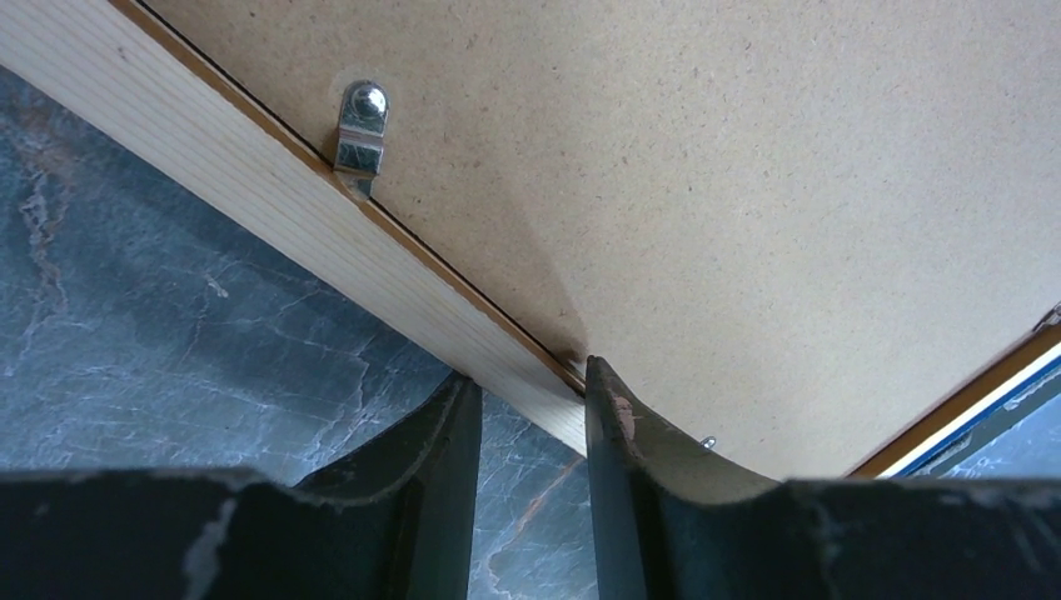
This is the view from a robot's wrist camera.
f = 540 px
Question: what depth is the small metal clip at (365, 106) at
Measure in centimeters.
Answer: Close to 9.7 cm.

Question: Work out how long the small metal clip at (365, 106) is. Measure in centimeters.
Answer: 1.9 cm end to end.

